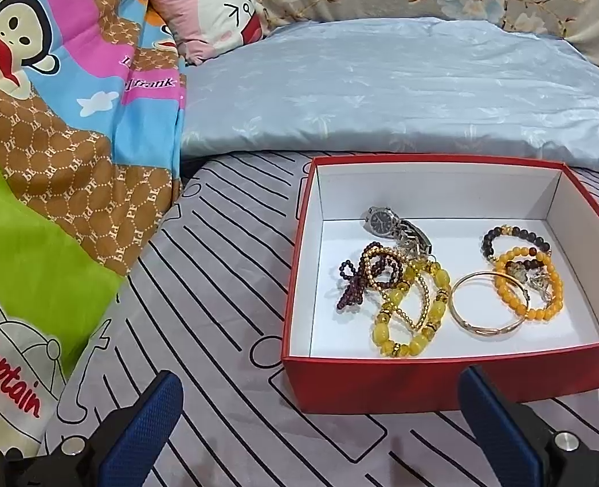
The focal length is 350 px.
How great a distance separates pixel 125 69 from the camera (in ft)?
1.557

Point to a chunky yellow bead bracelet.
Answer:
[411,317]

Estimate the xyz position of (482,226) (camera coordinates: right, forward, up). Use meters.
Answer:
(0.165, 0.288, 0.018)

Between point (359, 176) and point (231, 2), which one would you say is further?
point (231, 2)

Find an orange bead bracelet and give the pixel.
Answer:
(529,286)

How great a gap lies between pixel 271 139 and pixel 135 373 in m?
0.298

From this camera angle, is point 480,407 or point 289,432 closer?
point 480,407

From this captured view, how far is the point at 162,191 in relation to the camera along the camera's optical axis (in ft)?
1.331

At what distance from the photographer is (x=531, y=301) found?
0.220 metres

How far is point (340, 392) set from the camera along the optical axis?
164mm

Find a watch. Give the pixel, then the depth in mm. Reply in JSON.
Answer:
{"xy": [394, 228], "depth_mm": 285}

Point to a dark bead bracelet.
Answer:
(516,233)

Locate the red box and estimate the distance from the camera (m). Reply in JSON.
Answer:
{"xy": [422, 385], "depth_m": 0.153}

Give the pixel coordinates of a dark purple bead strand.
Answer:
(363, 276)

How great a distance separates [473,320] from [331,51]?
68.4 cm

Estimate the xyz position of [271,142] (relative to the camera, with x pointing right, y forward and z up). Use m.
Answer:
(-0.034, 0.411, 0.121)

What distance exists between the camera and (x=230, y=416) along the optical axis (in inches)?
7.56

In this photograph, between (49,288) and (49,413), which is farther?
(49,288)

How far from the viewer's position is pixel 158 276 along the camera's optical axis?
0.949 feet

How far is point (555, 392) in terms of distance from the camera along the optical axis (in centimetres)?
15.9

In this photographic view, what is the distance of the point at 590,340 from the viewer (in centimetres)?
18.5

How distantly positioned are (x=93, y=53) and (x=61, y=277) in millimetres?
423

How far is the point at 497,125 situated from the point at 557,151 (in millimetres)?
85
